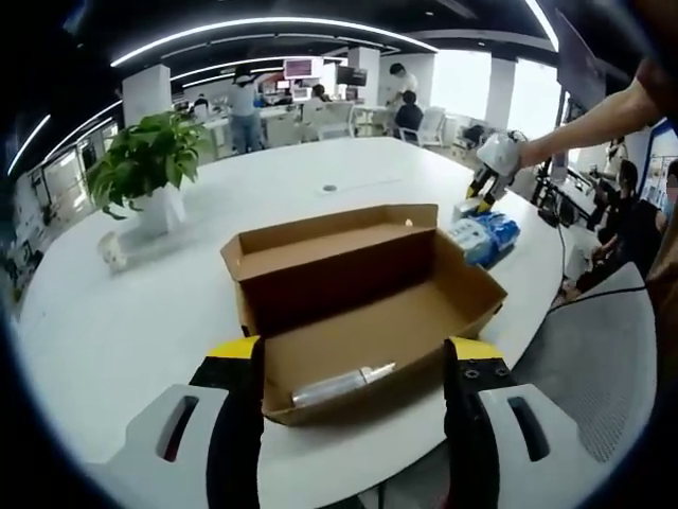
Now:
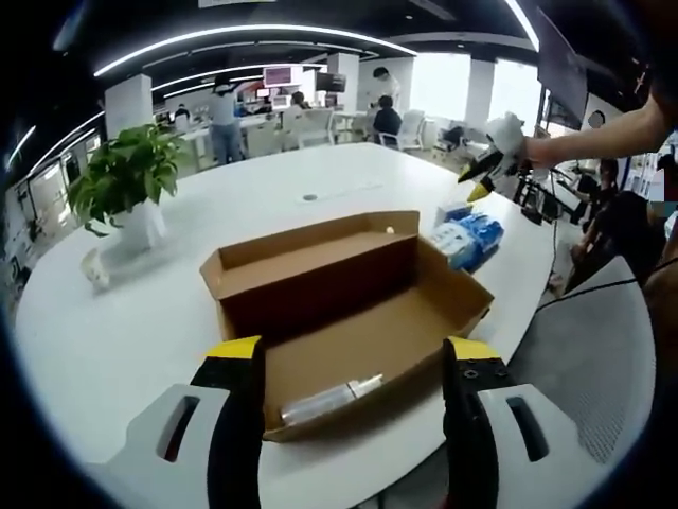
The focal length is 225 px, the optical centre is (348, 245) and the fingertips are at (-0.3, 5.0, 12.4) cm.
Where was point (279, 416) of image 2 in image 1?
[290, 398]
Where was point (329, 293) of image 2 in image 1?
[347, 280]
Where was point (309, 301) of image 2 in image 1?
[327, 287]
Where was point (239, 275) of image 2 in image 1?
[259, 259]
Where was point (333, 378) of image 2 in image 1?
[347, 364]
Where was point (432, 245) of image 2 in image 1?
[450, 239]
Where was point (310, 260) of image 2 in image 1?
[330, 247]
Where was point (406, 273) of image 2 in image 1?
[423, 265]
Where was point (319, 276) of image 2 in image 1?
[338, 263]
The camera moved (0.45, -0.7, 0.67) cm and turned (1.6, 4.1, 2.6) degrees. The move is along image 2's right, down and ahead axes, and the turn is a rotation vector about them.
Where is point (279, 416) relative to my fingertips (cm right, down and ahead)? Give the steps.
Same point in image 1: (290, 398)
Lens distortion: too large to triangulate
Depth ~ 18.7 cm
Right of the camera ~ -7.7 cm
Down from the camera ~ 18.9 cm
Offset = (right, down, depth) - fingertips = (-7.7, 18.9, 18.7) - (-0.3, 5.0, 12.4) = (-7.4, 13.9, 6.3) cm
Between the fingers? no
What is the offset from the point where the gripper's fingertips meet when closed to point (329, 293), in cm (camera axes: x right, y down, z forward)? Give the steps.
Same point in image 1: (347, 280)
Lens distortion: small
Corrected for the turn = (347, 280) rotated by (-1.6, -4.1, -2.6) degrees = (333, 287)
Parallax in y = 287 - 293 = -6 px, too small to triangulate
Depth ~ 29.3 cm
Right of the camera = (x - centre x) * depth / focal length = (329 - 348) * 29.3 / 225 = -2.5 cm
Down from the camera = (y - centre y) * depth / focal length = (293 - 245) * 29.3 / 225 = 6.3 cm
Offset = (right, down, depth) - fingertips = (-2.5, 6.3, 29.3) - (-0.3, 5.0, 12.4) = (-2.2, 1.3, 16.9) cm
Between the fingers? no
